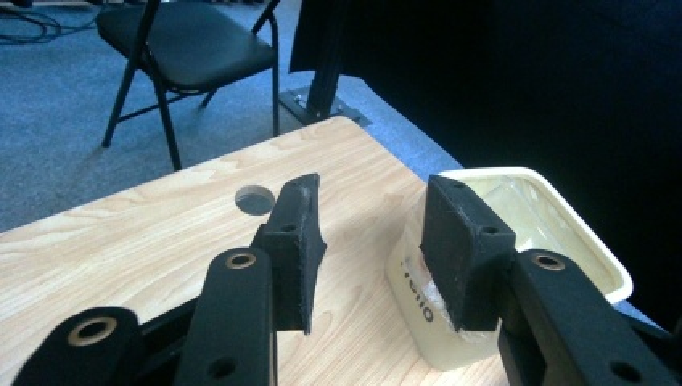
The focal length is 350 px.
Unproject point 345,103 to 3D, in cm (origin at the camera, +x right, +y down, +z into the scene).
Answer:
(1.9, -45.3, 176.6)

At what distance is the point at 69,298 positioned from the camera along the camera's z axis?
1.016 ft

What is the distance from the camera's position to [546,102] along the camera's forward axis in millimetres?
1098

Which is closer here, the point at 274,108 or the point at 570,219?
the point at 570,219

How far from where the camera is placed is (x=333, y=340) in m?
0.351

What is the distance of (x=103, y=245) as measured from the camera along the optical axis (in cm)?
35.0

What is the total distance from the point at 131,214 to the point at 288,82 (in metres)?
1.502

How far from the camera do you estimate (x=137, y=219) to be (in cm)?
37.8

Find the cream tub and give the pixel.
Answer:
(555, 234)

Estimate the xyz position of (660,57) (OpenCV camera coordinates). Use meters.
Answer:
(0.796, -0.340, 0.867)

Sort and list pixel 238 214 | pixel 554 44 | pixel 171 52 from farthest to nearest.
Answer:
pixel 554 44 → pixel 171 52 → pixel 238 214

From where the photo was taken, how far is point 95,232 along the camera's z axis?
0.355 metres

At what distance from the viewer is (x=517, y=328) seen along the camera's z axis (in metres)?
0.072

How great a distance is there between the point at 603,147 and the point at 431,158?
2.368 feet

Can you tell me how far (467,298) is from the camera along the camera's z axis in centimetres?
8.2

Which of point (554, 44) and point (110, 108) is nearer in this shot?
point (554, 44)

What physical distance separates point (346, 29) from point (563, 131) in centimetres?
84.9

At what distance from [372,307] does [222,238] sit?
184 mm
